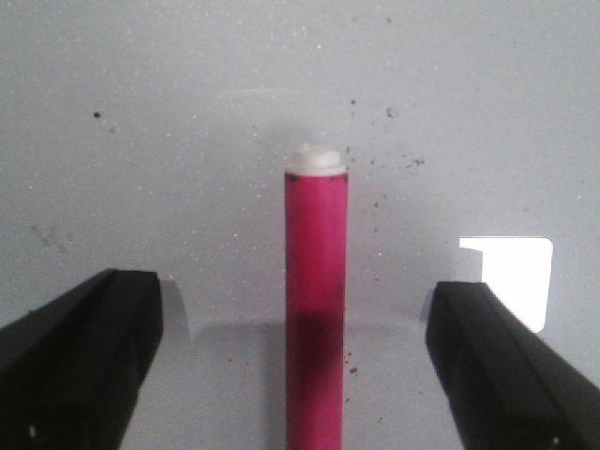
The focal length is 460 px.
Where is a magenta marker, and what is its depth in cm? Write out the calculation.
Location: (315, 173)
Endpoints: (286, 297), (343, 297)
Size in the image = 343 - 286 = 57 px
Actual size ≈ 1.5 cm
Depth = focal length * actual size / size in the image = 460 * 1.5 / 57 = 12.1 cm
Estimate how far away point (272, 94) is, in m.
0.12
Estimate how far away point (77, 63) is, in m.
0.12
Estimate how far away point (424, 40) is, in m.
0.12
